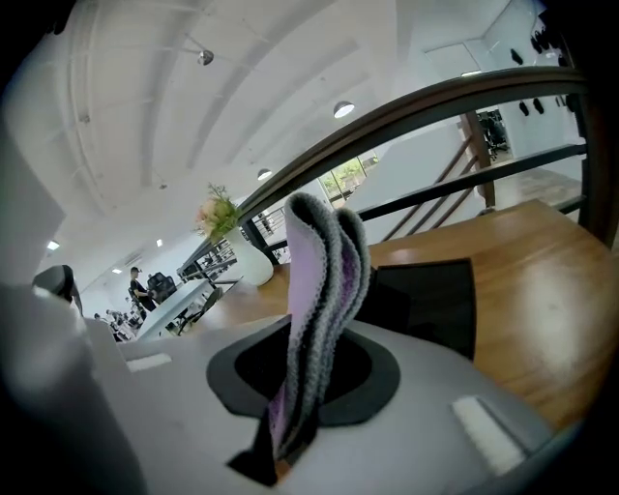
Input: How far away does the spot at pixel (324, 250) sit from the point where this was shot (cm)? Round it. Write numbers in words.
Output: seven centimetres
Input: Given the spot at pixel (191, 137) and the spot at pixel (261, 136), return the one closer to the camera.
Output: the spot at pixel (191, 137)
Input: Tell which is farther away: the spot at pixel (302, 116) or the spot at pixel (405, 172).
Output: the spot at pixel (302, 116)
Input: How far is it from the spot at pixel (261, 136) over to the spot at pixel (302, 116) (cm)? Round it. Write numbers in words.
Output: one hundred sixty-one centimetres
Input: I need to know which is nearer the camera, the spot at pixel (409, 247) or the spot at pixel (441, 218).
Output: the spot at pixel (409, 247)
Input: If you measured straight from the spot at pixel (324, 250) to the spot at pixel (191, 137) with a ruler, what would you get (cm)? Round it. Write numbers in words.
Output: five hundred nine centimetres
